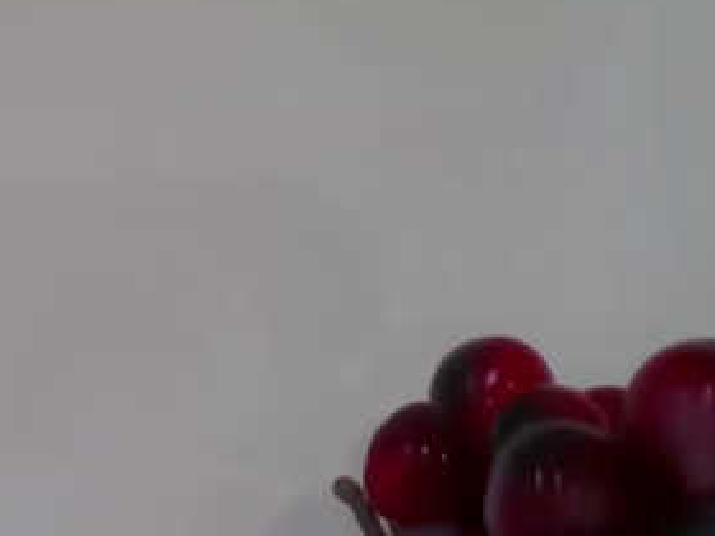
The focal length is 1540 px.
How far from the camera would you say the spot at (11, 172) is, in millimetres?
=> 294
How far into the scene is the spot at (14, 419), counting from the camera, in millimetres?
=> 256
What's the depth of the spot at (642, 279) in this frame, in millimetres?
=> 268
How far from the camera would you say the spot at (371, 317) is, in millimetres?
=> 266
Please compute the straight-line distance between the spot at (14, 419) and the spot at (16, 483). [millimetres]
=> 13
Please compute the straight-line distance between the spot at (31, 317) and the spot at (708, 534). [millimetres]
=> 140
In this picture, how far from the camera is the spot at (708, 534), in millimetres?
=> 169
